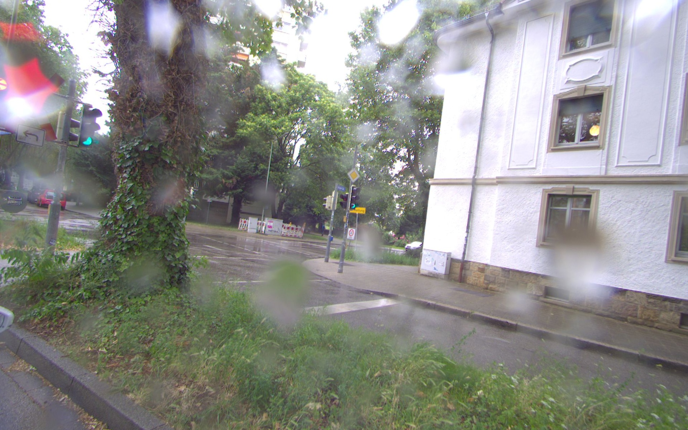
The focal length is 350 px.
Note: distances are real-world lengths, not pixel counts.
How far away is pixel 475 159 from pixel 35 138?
42.4ft

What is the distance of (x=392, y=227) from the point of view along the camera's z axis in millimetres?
68555

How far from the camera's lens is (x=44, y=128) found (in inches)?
258

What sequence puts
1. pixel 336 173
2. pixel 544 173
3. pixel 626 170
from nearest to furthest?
pixel 626 170 → pixel 544 173 → pixel 336 173

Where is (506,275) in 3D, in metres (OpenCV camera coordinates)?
(5.46, 1.65, 12.02)

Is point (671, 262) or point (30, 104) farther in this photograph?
point (671, 262)

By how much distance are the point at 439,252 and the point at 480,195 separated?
2596 mm

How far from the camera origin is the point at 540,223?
11.4m

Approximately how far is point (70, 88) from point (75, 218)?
7.84ft

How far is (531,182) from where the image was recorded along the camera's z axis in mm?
11741

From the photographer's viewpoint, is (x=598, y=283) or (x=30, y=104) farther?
(x=598, y=283)

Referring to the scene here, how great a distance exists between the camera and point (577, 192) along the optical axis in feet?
35.3

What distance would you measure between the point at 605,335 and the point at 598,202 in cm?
432

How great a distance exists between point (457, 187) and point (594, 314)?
242 inches

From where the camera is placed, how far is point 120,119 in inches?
1282

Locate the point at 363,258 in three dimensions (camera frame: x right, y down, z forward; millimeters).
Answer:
(900, 1647, 17690)

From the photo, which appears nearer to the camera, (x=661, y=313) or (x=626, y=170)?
(x=661, y=313)

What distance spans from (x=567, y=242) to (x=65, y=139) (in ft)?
43.3

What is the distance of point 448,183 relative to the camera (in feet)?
46.9

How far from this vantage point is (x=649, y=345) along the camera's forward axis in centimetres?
735

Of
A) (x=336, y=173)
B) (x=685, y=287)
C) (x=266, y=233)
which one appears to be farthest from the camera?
(x=336, y=173)

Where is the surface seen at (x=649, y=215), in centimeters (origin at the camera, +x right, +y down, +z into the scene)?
(820, -24, 953)

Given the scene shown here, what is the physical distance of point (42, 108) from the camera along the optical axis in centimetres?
654
